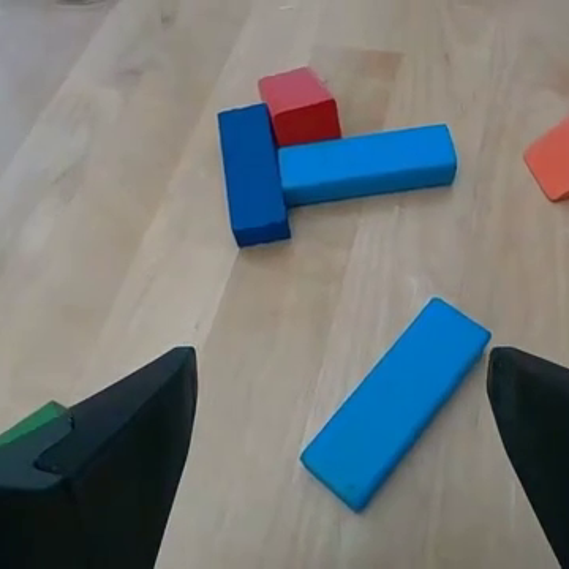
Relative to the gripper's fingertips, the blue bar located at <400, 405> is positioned 26 mm to the right, 39 mm down and 50 mm forward.
